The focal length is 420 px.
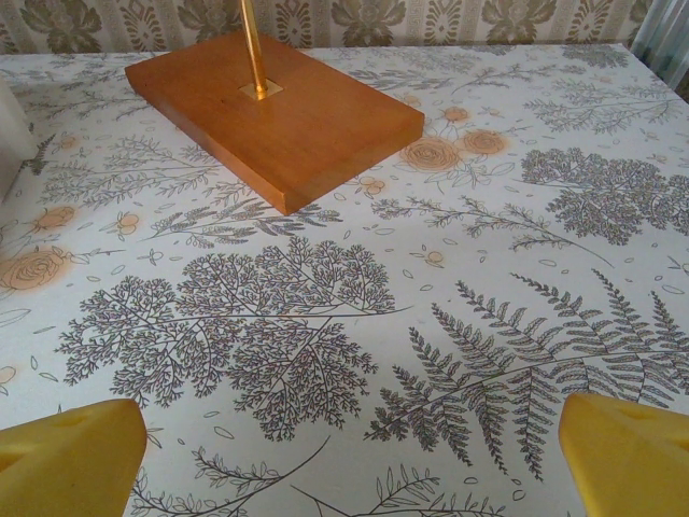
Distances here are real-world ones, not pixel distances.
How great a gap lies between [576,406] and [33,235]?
273 mm

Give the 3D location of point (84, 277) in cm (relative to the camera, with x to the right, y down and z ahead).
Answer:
(-13.6, 1.0, 21.5)

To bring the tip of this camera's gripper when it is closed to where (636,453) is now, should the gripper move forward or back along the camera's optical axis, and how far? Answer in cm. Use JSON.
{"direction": "back", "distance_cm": 2.2}

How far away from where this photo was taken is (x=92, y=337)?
192 millimetres

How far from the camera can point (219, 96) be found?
302 millimetres

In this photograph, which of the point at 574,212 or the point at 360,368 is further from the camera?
the point at 574,212

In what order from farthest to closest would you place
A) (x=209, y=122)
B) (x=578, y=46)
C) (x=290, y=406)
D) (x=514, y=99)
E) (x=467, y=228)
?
(x=578, y=46) > (x=514, y=99) > (x=209, y=122) > (x=467, y=228) > (x=290, y=406)

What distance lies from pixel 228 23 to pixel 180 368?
34.3 cm

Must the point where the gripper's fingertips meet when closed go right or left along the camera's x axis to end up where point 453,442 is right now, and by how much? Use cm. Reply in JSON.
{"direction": "right", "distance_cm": 4.0}

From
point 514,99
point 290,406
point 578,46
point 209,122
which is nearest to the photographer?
point 290,406

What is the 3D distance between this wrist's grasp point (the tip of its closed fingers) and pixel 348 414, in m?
0.080

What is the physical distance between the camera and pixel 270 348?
0.189m

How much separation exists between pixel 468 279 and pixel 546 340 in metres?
0.046

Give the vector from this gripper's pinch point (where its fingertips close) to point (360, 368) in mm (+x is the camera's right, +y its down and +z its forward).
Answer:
(4, 12, 88)

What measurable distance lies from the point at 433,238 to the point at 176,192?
15.8 centimetres

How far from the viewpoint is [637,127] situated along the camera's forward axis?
1.003ft

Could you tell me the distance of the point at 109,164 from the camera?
0.278 meters

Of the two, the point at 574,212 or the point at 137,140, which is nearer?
the point at 574,212

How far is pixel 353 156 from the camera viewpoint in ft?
0.841

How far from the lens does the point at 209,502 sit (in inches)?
5.83

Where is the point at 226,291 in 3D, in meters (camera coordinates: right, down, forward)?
(-0.060, 0.016, 0.209)

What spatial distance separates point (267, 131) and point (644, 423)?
0.249 m

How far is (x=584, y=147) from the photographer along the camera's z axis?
11.40 inches

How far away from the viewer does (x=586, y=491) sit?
86 mm

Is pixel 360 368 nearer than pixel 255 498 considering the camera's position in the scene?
No

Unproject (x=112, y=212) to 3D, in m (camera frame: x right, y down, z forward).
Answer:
(-0.139, -0.027, 0.247)

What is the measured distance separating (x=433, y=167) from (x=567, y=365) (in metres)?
0.146
